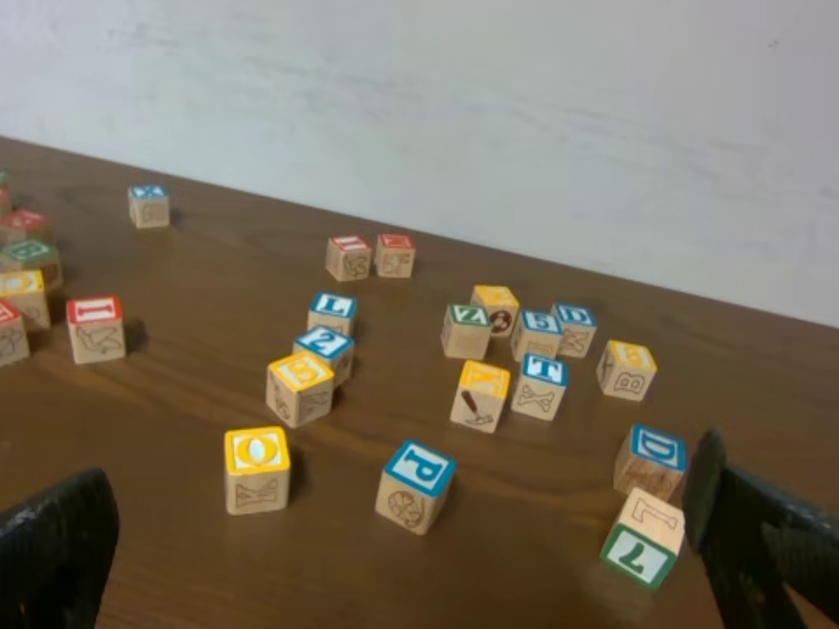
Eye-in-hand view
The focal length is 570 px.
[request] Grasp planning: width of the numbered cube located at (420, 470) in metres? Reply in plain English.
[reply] 0.033 m
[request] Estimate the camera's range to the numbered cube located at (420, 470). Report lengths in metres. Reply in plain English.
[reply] 0.283 m from the camera.
